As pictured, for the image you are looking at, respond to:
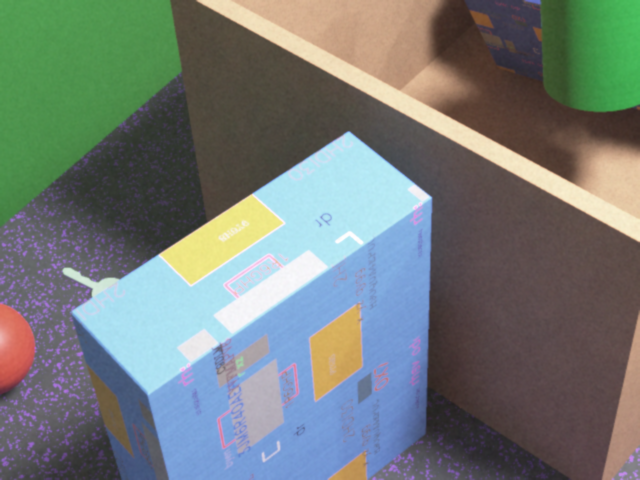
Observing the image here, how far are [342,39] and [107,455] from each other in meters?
0.304

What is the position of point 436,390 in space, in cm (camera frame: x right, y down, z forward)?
(7.0, 9.0, 82.0)

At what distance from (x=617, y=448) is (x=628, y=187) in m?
0.228

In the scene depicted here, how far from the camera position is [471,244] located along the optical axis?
696 millimetres

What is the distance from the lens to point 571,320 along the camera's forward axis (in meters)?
0.679

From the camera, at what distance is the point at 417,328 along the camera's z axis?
0.713 metres

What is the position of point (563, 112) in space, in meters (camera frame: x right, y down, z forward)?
(0.172, -0.090, 0.963)

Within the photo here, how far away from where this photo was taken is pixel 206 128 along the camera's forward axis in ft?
2.645

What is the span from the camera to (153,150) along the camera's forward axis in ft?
3.154

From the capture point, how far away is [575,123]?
955mm

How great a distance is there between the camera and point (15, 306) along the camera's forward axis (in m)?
0.877

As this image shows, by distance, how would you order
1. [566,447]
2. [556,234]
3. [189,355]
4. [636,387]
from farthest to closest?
[566,447] > [636,387] > [556,234] > [189,355]

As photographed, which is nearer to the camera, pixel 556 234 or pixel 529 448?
pixel 556 234

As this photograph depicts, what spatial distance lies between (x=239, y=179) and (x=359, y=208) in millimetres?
193

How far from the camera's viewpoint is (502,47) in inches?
37.74

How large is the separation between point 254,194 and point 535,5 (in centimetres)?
31.8

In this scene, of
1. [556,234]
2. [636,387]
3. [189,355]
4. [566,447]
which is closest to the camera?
[189,355]

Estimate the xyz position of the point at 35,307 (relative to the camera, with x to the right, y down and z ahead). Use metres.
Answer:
(-0.183, 0.043, 0.876)

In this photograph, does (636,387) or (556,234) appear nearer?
(556,234)

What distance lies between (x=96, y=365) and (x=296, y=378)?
9.7cm

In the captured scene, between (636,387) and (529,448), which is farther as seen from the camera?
(529,448)

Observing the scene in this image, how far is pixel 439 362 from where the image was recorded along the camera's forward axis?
79.6cm

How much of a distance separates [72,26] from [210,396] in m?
0.618
